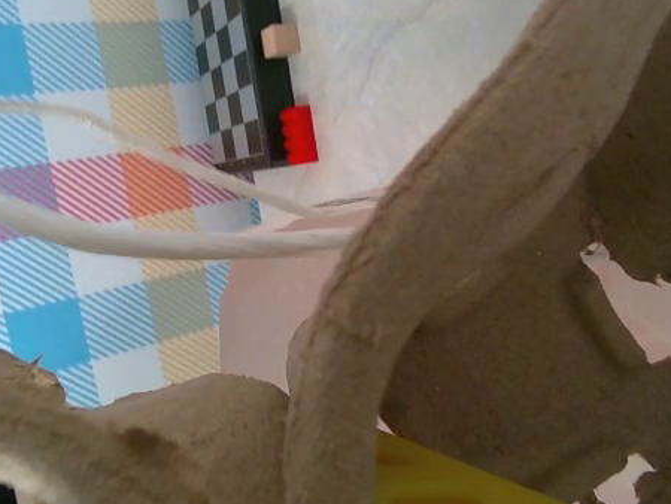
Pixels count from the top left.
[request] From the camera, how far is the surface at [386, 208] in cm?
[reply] 5.9
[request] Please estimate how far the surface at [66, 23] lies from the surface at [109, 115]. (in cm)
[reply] 12.7
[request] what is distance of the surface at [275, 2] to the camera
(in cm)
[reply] 65.3
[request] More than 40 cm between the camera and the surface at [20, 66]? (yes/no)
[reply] Yes
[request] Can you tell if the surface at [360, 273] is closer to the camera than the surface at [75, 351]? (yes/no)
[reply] Yes
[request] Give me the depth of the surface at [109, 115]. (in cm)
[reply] 75.9
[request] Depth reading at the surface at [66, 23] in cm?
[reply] 72.9
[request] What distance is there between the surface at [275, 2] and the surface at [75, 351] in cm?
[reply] 49.6
